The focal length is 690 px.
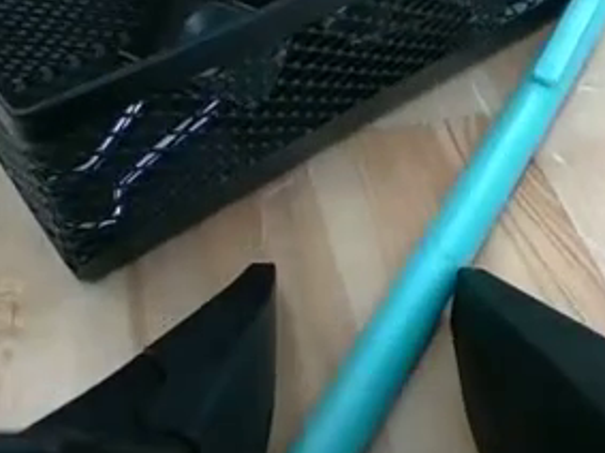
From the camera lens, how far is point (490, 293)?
9.5 cm

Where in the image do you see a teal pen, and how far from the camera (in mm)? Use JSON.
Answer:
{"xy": [443, 274], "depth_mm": 110}

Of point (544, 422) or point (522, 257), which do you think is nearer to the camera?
point (544, 422)

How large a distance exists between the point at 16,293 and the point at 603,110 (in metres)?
0.114

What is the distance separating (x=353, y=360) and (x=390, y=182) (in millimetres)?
38

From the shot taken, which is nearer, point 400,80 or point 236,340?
point 236,340

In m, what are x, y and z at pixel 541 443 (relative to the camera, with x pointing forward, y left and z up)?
(0.077, -0.026, -0.024)

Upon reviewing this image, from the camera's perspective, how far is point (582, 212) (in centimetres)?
12.1

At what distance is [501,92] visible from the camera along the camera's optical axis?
5.56 inches

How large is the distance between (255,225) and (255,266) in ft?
0.050

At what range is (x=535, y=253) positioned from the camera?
4.60 inches

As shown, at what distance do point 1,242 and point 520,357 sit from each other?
0.286ft

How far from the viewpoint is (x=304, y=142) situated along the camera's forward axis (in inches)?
4.93

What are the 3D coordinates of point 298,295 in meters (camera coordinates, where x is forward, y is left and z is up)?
(0.115, 0.001, -0.011)

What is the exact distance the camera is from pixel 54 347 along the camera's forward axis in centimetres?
11.0

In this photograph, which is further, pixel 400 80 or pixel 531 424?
pixel 400 80

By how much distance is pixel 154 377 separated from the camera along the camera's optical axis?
7.2 centimetres

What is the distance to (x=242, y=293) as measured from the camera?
0.096 m
